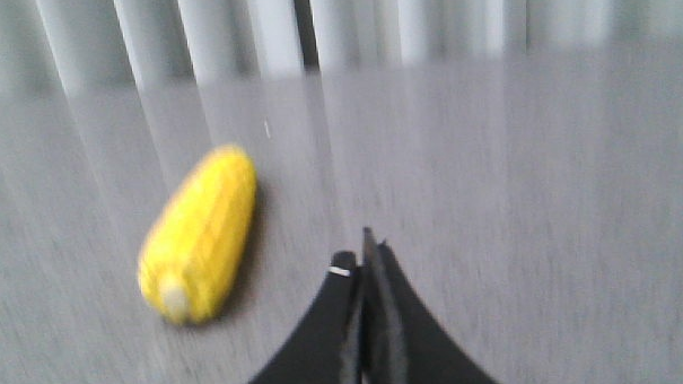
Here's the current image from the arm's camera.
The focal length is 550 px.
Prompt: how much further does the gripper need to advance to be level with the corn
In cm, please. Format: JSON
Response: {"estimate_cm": 18}

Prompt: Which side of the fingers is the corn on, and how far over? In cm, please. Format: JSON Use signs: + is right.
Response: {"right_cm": -9}

